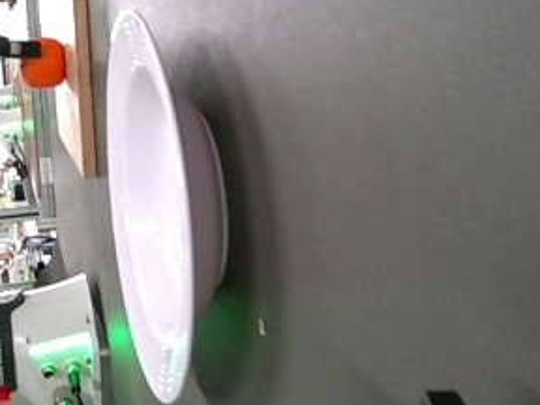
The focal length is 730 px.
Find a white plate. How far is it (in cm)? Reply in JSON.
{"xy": [192, 255], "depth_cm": 31.4}
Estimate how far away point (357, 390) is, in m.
0.250
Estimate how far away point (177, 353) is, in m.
0.354
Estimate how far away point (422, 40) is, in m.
0.194
